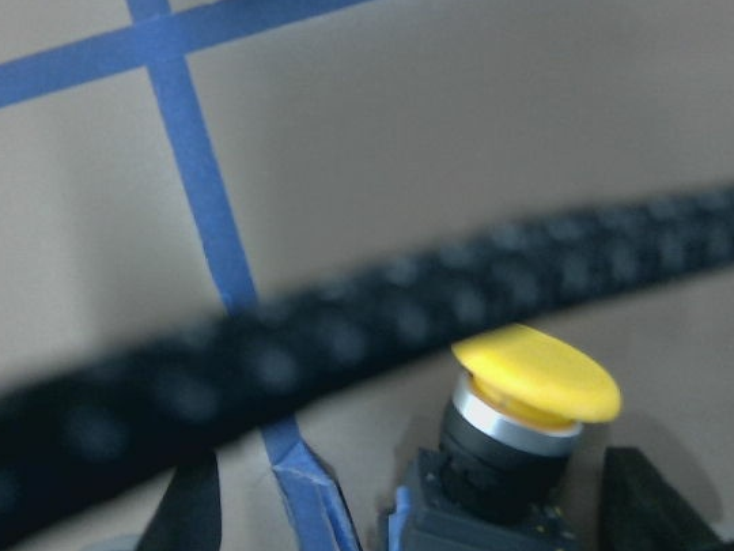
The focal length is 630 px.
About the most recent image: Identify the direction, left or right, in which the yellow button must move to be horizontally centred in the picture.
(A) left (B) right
A
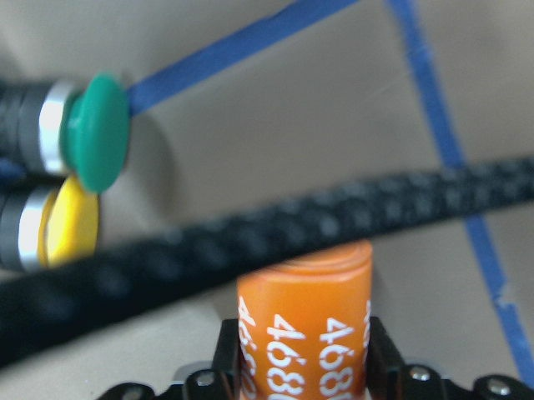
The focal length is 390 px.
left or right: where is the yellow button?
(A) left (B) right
A
